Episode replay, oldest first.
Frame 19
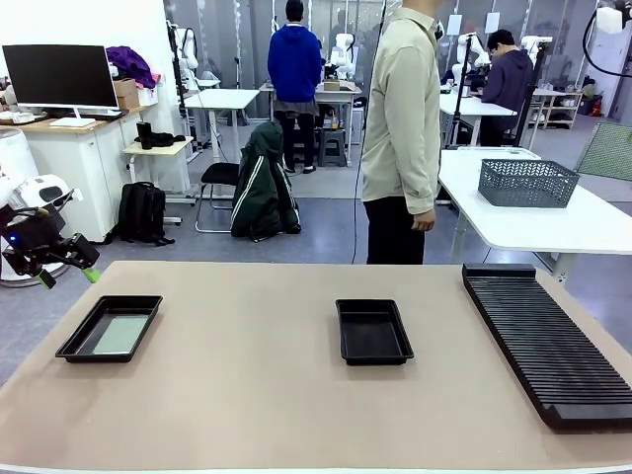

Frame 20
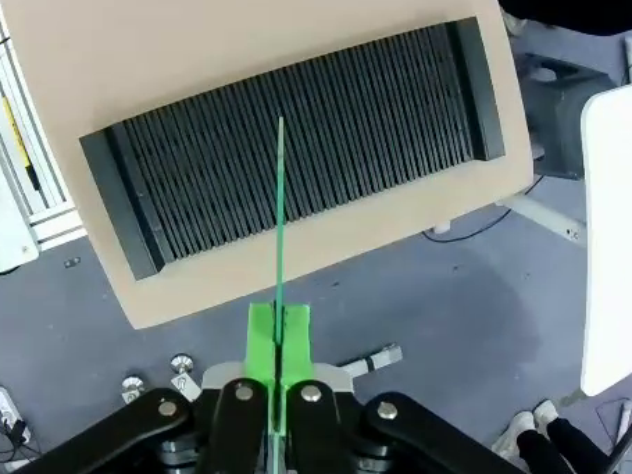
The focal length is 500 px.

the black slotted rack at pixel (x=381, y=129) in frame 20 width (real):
7.0 inches
